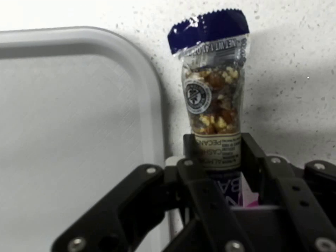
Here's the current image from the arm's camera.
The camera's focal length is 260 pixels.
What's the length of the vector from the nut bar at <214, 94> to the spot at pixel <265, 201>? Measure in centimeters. 6.0
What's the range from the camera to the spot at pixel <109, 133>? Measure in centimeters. 22.5
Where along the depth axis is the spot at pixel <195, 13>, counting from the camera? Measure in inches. 7.7
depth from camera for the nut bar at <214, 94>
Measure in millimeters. 140
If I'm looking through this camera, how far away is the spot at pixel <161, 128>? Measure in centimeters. 20.8
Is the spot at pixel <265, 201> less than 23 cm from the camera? yes
